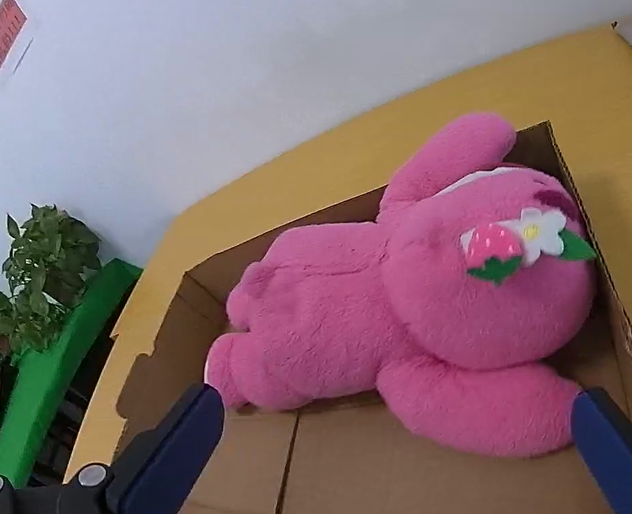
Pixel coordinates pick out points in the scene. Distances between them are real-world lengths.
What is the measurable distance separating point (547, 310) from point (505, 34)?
61.7 cm

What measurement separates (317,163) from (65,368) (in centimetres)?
89.7

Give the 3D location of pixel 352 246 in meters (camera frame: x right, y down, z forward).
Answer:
(0.026, -0.008, 0.297)

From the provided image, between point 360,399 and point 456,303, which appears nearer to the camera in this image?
point 456,303

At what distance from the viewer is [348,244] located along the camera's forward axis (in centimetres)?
29.9

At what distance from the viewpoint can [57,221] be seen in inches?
42.48

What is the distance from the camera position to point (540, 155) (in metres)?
0.307

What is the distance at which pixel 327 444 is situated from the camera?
0.315 meters

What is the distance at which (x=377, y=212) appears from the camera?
384 millimetres

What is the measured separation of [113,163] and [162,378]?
2.456ft

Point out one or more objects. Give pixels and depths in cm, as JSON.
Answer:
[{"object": "box floor", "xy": [392, 504], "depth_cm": 24.8}]

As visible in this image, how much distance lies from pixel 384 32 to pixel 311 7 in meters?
0.139

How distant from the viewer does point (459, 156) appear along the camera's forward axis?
0.289m

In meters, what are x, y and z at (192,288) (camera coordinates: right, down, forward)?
(-0.157, 0.039, 0.513)

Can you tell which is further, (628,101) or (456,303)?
(628,101)

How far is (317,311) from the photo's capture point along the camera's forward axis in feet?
0.929

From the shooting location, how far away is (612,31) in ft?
1.599
